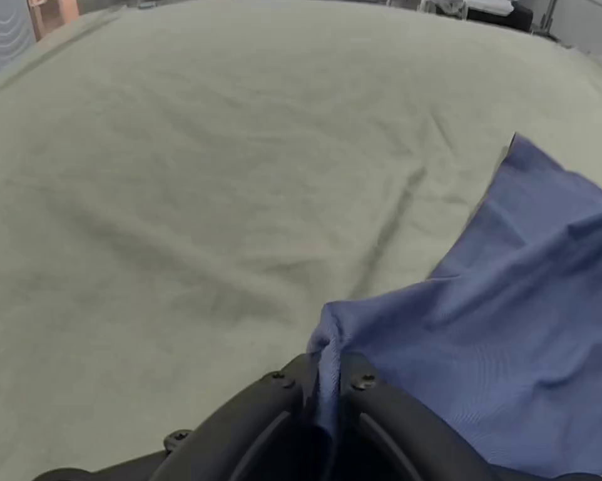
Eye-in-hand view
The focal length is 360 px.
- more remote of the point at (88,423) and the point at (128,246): the point at (128,246)
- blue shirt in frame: YES
